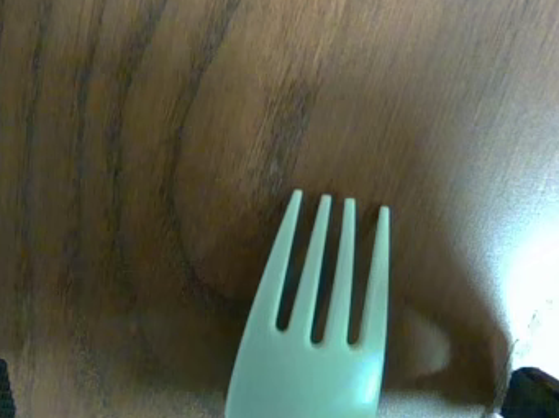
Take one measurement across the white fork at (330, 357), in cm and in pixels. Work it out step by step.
Real size: about 2.4 cm
Endpoints: (241, 341), (383, 367)
Apparent size = sqrt((383 - 241)^2 + (367 - 341)^2) = 144 px
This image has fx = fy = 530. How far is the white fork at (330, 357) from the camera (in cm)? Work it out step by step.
Depth = focal length * real size / apparent size = 530 * 2.4 / 144 = 8.8 cm
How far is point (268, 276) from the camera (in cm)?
9.0
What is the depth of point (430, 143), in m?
0.088
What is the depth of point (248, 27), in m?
0.087
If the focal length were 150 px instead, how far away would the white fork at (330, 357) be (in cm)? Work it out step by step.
Depth = focal length * real size / apparent size = 150 * 2.4 / 144 = 2.5 cm
